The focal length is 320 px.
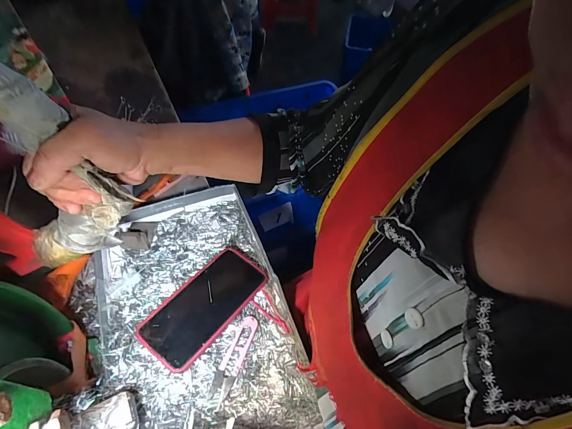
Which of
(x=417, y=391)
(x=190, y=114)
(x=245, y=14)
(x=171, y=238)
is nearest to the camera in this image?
(x=417, y=391)

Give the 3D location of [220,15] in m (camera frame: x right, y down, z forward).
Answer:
(-0.175, -0.531, 0.862)

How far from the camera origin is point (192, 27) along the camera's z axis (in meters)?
0.878

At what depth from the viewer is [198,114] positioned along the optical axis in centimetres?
106.4

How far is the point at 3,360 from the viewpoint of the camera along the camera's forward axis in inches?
12.06

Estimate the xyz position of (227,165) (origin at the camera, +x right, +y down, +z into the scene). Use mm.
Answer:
(-64, -53, 354)

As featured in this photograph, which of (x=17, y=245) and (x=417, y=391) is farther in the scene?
(x=17, y=245)

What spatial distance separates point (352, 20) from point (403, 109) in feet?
6.400

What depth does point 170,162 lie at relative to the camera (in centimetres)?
30.8

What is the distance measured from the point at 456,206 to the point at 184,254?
0.378 m

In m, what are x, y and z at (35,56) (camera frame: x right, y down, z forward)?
(-0.410, -0.260, 0.530)

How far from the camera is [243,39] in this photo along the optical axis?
3.018 feet

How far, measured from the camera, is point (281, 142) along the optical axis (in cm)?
36.5

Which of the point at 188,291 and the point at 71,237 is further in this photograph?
the point at 188,291

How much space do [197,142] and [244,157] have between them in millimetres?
59

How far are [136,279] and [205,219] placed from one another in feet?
0.428

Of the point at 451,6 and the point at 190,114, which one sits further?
the point at 190,114

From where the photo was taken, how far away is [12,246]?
0.986 feet

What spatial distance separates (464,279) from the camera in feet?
0.538

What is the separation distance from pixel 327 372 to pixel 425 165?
8.73 inches

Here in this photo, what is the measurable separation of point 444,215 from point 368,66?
0.149 metres

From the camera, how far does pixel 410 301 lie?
20.4cm

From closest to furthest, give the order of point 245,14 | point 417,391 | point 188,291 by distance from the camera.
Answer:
1. point 417,391
2. point 188,291
3. point 245,14
